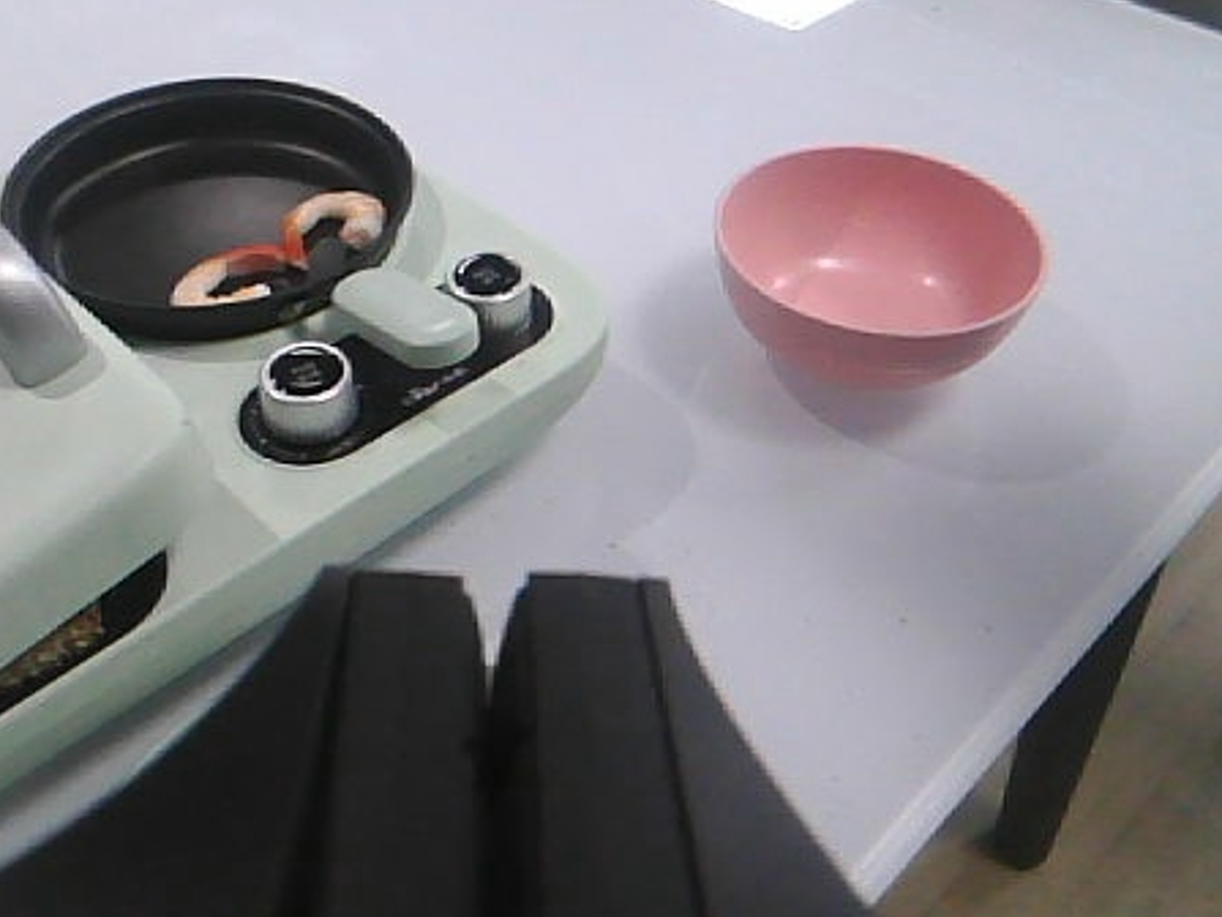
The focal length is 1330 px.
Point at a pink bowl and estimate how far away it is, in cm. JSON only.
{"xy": [879, 263], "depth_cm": 61.1}
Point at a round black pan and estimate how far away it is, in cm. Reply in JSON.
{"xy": [162, 178], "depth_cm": 59.9}
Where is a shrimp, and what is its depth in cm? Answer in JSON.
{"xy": [195, 290], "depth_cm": 53.1}
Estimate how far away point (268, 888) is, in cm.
7.1
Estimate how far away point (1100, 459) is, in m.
0.543
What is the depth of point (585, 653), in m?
0.101
